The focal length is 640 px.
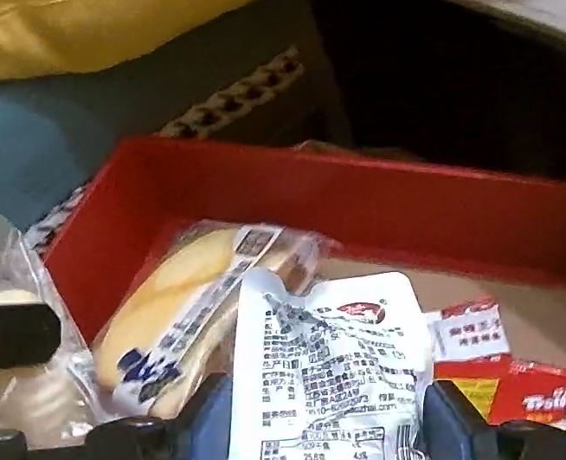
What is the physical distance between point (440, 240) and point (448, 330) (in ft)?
0.171

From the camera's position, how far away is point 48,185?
35.1cm

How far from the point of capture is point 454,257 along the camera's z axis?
0.338 m

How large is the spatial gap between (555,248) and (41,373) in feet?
0.808

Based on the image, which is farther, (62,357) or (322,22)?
(322,22)

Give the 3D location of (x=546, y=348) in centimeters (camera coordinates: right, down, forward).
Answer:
(12.8, 5.8, 29.2)

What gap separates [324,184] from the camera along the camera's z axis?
33.3cm

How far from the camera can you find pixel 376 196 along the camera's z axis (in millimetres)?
325

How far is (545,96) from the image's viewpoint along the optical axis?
273 mm

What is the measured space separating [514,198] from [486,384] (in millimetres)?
91

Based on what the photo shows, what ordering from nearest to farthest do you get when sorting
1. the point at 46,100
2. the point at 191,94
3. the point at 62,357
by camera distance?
the point at 62,357, the point at 46,100, the point at 191,94

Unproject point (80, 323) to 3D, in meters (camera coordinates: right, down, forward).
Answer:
(-0.112, 0.051, 0.341)

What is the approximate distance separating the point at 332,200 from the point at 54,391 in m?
0.200

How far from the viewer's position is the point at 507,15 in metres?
0.237

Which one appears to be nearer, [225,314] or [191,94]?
[225,314]

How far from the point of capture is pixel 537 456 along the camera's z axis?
0.081m

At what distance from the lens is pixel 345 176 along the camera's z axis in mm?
323

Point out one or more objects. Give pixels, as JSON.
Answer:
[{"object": "white pouch", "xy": [325, 404]}]
